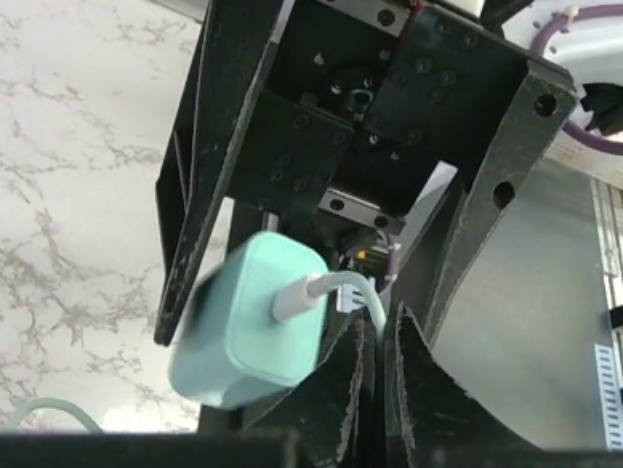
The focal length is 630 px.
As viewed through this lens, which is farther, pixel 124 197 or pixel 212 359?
pixel 124 197

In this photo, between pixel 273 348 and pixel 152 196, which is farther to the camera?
pixel 152 196

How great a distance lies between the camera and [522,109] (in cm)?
20.1

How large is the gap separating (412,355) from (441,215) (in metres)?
0.121

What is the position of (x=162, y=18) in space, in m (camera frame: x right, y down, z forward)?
(-0.161, -0.236, 0.709)

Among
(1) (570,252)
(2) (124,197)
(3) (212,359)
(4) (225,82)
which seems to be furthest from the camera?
(1) (570,252)

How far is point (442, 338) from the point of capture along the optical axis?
2.288ft

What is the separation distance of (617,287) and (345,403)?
2.941 feet

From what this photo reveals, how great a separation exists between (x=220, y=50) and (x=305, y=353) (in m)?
0.092

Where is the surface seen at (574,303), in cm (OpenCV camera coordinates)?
(35.5, 9.4, 81.4)

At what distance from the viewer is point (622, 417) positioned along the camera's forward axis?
0.765 meters

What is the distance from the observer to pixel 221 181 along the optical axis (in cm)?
19.4

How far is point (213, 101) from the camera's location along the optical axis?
0.633 feet

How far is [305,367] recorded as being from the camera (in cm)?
17.3

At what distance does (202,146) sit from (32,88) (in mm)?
487

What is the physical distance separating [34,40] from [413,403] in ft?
2.120

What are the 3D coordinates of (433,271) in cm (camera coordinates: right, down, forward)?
(4.1, 1.3, 20.7)

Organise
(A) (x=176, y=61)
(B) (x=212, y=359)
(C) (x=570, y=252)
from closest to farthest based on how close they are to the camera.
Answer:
(B) (x=212, y=359)
(A) (x=176, y=61)
(C) (x=570, y=252)

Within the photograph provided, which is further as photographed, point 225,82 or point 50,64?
point 50,64

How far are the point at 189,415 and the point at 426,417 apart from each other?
50.0 centimetres

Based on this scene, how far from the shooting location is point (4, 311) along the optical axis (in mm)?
524

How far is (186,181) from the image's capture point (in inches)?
8.47

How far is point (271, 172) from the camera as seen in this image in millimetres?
241
